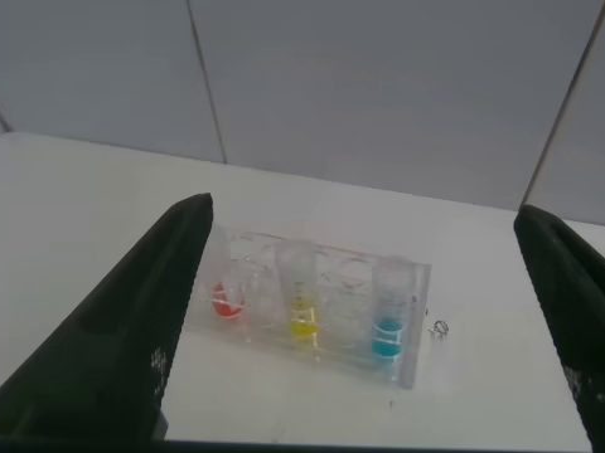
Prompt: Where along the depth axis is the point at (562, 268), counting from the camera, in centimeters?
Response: 9.0 centimeters

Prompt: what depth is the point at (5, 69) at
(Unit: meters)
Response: 0.604 meters

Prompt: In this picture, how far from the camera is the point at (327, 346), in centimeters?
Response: 37.9 centimeters

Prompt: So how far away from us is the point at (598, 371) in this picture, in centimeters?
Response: 7.8 centimeters

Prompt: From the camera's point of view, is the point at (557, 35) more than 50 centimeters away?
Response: no

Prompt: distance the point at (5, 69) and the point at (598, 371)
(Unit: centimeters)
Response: 75.4 centimeters

